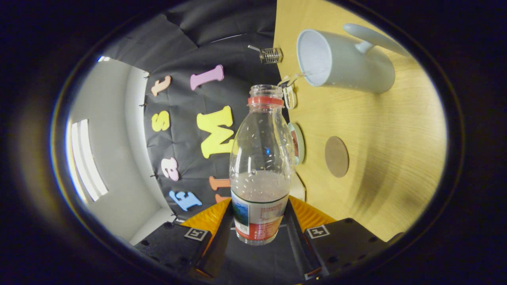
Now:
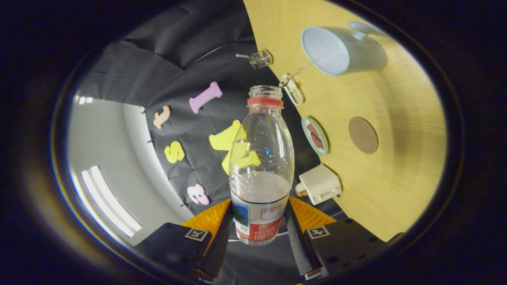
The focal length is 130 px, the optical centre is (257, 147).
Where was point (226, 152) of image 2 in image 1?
[209, 134]
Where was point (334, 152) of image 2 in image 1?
[307, 165]
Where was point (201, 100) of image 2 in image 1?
[202, 79]
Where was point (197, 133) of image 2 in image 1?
[187, 109]
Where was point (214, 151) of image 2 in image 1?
[198, 129]
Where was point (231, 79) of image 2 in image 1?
[236, 67]
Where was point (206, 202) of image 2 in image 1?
[175, 178]
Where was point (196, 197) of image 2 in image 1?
[167, 170]
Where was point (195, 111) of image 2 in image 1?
[193, 88]
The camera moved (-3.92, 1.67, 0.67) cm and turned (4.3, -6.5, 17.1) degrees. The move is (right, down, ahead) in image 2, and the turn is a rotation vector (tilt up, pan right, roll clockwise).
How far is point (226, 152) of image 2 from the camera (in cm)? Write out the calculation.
Same point in image 1: (209, 134)
Lens distortion: small
With the camera's turn undone = (209, 134) rotated by (-4.3, 6.5, -17.1) degrees = (225, 156)
Shift in y = 156 - 152 = 4 px, too small to triangulate
Depth ≈ 87.7 cm
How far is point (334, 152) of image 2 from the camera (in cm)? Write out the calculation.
Same point in image 1: (307, 165)
Lens distortion: too large to triangulate
Depth ≈ 48.1 cm
